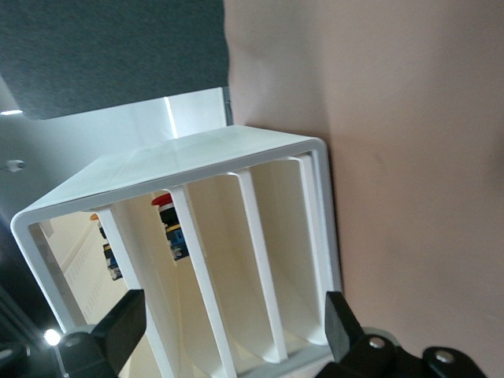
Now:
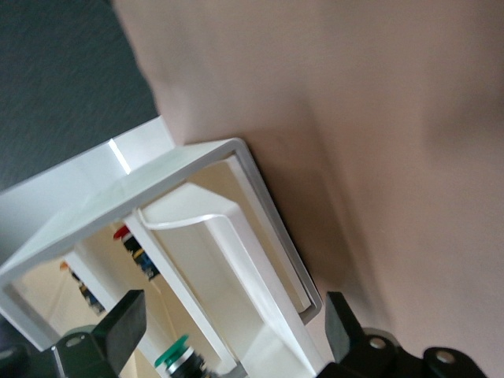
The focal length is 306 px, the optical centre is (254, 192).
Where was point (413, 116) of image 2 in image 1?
out of view
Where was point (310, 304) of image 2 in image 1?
hidden
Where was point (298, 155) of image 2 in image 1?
[398, 184]
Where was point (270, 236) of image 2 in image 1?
[316, 256]
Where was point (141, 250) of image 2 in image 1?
[177, 225]
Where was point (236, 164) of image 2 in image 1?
[308, 166]
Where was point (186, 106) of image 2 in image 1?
[264, 86]
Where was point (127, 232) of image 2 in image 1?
[168, 203]
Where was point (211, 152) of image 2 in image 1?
[286, 146]
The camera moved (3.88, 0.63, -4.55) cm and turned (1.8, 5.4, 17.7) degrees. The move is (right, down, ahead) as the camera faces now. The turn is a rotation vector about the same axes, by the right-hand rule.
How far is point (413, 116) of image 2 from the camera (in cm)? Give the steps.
Same point in image 1: out of view, so can't triangulate
Depth by eye ~ 15.9 cm
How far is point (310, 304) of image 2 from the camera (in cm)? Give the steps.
Same point in image 1: hidden, so can't triangulate
Depth by eye ~ 44.2 cm
